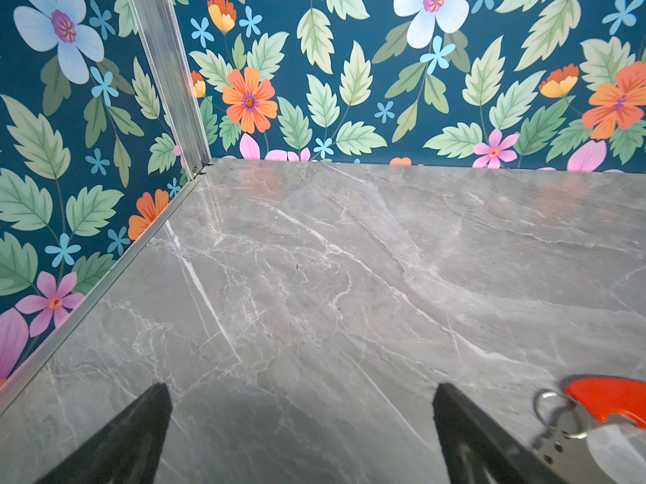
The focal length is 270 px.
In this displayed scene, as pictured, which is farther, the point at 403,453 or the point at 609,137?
the point at 609,137

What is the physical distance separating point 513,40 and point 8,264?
1.904ft

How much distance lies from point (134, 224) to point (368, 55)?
1.257 feet

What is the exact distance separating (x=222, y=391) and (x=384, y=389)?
0.108m

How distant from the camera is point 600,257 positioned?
10.73 inches

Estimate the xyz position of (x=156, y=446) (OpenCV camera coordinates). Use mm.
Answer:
(-49, 57, 76)

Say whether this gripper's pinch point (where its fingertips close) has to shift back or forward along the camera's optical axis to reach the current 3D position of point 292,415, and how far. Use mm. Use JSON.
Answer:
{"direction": "forward", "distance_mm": 74}

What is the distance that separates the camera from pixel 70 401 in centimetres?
16.8

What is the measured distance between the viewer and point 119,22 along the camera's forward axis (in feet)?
1.036

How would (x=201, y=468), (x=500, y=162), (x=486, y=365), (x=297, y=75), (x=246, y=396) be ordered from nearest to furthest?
(x=201, y=468), (x=246, y=396), (x=486, y=365), (x=297, y=75), (x=500, y=162)

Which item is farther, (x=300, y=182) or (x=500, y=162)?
(x=500, y=162)

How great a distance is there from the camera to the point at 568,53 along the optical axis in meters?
0.352

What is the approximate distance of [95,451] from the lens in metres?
0.075

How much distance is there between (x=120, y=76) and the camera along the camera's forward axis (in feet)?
1.059

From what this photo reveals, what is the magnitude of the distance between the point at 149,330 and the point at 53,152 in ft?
0.672

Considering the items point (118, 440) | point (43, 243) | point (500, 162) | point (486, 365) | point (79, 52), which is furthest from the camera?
point (500, 162)

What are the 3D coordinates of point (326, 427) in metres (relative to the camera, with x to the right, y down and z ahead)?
(0.002, 0.105, 0.163)

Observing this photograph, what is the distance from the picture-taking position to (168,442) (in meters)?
0.154

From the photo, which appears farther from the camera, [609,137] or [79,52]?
[609,137]

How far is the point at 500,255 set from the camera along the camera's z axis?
0.273 m

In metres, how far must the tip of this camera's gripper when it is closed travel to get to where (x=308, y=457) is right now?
0.086

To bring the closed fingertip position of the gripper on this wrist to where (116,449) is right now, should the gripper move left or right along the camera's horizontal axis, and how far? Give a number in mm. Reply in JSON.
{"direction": "left", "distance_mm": 43}

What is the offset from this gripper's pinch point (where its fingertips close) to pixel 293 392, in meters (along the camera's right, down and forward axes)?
(-0.012, 0.041, 0.084)

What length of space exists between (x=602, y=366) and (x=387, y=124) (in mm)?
341

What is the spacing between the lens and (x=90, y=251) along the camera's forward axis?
0.296m

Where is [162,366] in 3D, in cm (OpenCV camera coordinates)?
(-11.6, 8.4, 18.6)

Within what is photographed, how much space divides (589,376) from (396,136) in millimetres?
337
